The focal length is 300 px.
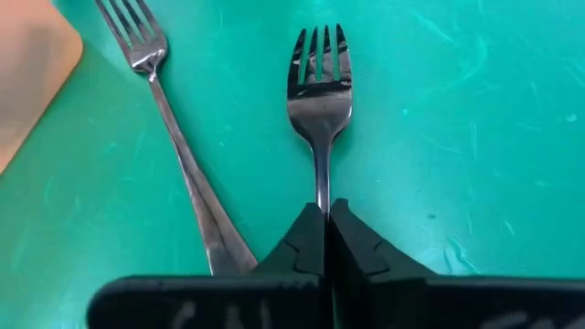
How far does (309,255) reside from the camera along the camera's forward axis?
0.068 m

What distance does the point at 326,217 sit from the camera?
3.69 inches

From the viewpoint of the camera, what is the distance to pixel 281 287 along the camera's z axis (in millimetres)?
36

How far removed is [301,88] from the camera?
12.2 centimetres

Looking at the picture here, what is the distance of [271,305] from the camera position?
35mm

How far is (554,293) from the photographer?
0.115ft

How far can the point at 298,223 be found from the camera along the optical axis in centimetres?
8.5

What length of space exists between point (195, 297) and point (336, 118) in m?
0.092

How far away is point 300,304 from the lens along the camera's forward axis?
0.035 metres

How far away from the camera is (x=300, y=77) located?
0.124 m

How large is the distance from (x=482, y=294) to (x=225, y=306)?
1.21 inches

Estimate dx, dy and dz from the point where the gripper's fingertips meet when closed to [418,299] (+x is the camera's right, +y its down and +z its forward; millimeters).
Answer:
(6, 0, -69)

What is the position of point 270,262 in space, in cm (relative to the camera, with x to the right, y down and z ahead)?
(-0.5, 2.1, 6.4)

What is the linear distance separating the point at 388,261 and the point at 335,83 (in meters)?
0.077

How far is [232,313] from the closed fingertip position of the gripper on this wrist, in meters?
0.076

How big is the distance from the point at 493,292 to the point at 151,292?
0.041 metres

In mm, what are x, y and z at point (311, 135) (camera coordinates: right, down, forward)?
(6, -12, 116)

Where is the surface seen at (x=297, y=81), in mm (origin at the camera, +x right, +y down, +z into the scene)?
(1, -35, 124)

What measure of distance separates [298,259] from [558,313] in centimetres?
4.4
